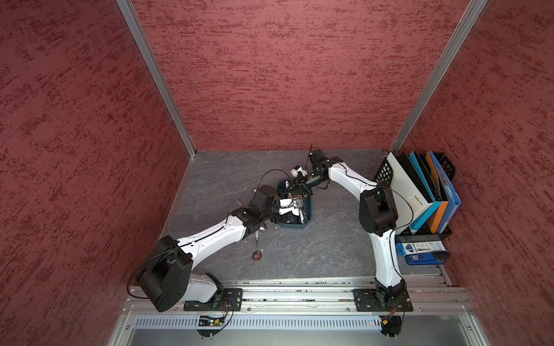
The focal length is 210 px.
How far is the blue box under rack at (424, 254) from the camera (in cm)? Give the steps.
Real size ≈ 9.0 cm
Opposite edges: (423, 242), (424, 265)
Size in the image = √((424 - 423)² + (265 - 242)²) = 23 px
Depth = focal length · real size / size in the image = 210 · 9.0 / 23 = 82.2 cm
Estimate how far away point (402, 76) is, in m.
0.914
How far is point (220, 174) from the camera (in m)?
1.121
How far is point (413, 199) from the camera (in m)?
0.712
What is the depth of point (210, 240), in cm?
49.5
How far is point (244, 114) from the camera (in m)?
1.069
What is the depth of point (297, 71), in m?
0.892
